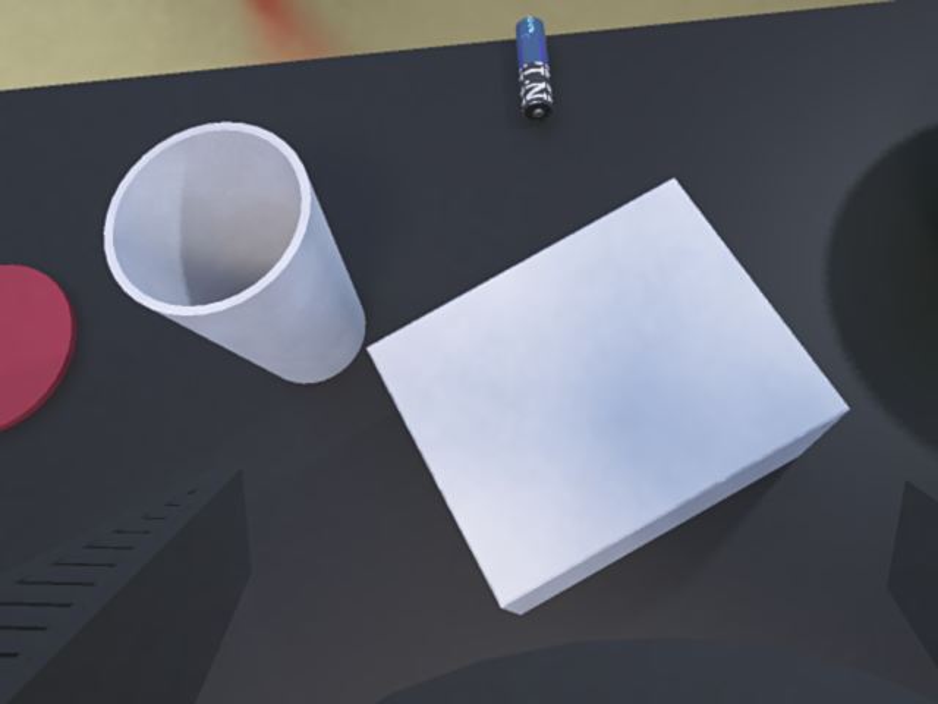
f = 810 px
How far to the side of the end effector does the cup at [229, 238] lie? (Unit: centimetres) 12 cm to the left
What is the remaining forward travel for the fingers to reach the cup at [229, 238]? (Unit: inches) Approximately 8 in
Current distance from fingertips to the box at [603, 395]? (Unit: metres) Approximately 0.15 m
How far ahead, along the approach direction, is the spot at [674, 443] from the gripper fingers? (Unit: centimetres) Approximately 13 cm
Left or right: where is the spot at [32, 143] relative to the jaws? Left
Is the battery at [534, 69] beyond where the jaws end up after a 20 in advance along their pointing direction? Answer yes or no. No
